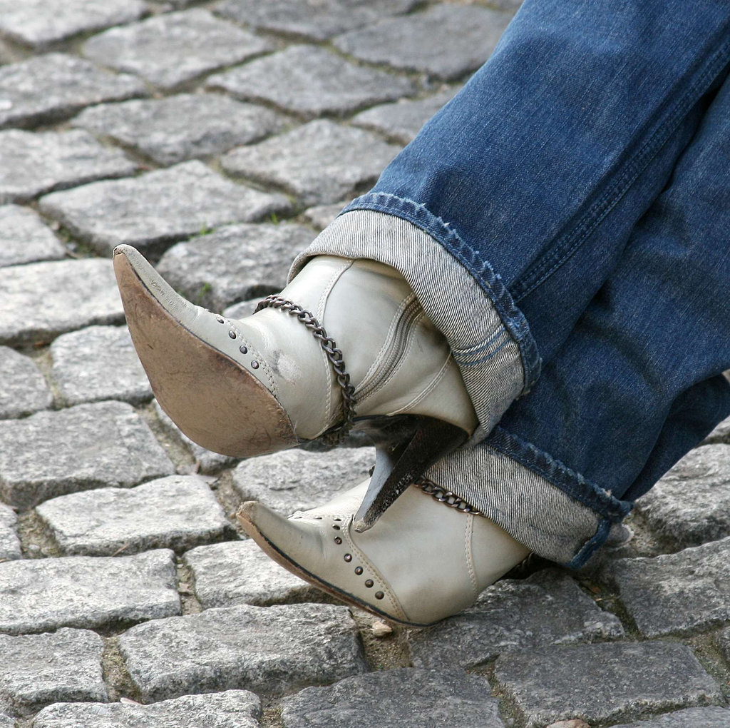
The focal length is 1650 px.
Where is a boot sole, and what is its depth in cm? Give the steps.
Pixel: (200, 380)
Opposite edges: (114, 256), (267, 451)
Apparent size = √((267 − 114)² + (451 − 256)²) = 248 px
Physical size ≈ 16.3 cm
Depth = focal length × physical size / apparent size = 1650 × 16.3 / 248 = 108.4 cm
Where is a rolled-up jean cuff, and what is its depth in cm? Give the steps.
Pixel: (443, 300)
Opposite edges: (353, 203), (528, 387)
Apparent size = √((528 − 353)² + (387 − 203)²) = 254 px
Physical size ≈ 17.6 cm
Depth = focal length × physical size / apparent size = 1650 × 17.6 / 254 = 114.3 cm
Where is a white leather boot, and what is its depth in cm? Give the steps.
Pixel: (304, 367)
Opposite edges: (128, 324), (473, 408)
Apparent size = √((473 − 128)² + (408 − 324)²) = 355 px
Physical size ≈ 24.1 cm
Depth = focal length × physical size / apparent size = 1650 × 24.1 / 355 = 112.0 cm
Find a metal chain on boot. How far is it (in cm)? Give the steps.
Pixel: (331, 357)
Opposite edges: (280, 297), (353, 424)
Apparent size = √((353 − 280)² + (424 − 297)²) = 146 px
Physical size ≈ 10.0 cm
Depth = focal length × physical size / apparent size = 1650 × 10.0 / 146 = 113.0 cm
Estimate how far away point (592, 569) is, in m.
1.299
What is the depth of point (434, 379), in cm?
115.4
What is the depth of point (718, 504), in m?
1.347
